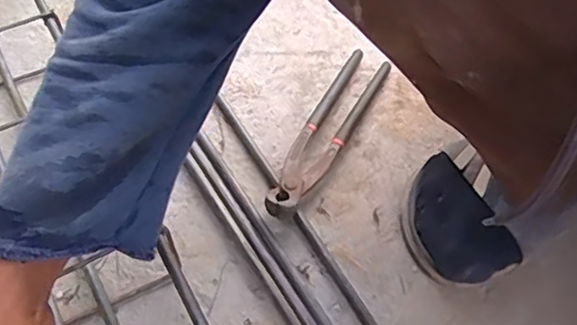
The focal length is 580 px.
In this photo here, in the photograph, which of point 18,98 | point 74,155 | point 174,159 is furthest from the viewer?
point 18,98

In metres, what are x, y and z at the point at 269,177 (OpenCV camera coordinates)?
(-0.019, 0.013, 0.548)

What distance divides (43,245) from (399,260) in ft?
1.017

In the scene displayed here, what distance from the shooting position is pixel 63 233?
0.310 meters

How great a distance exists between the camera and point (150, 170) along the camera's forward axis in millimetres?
342

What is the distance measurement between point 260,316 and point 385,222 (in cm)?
13.9

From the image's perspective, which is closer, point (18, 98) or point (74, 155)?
point (74, 155)

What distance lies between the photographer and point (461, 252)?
0.485 m

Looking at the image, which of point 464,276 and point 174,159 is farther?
point 464,276

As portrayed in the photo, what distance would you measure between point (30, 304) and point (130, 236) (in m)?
0.069

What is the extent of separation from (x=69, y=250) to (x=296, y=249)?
0.227 meters

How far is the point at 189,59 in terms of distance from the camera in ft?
1.052

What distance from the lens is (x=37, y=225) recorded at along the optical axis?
29.7 centimetres

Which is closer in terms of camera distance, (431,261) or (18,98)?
(431,261)

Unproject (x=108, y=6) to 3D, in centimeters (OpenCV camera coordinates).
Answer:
(-10.3, -8.9, 31.7)

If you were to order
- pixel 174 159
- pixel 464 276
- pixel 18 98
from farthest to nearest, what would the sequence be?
pixel 18 98 > pixel 464 276 > pixel 174 159

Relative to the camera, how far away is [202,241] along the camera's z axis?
0.503 m

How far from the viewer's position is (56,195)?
0.303m

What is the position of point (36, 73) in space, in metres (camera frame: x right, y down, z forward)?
(-0.268, -0.094, 0.587)

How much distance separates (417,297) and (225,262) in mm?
158

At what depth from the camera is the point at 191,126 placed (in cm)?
36.0

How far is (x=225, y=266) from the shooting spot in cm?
49.4

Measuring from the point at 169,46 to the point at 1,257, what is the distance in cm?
14.3
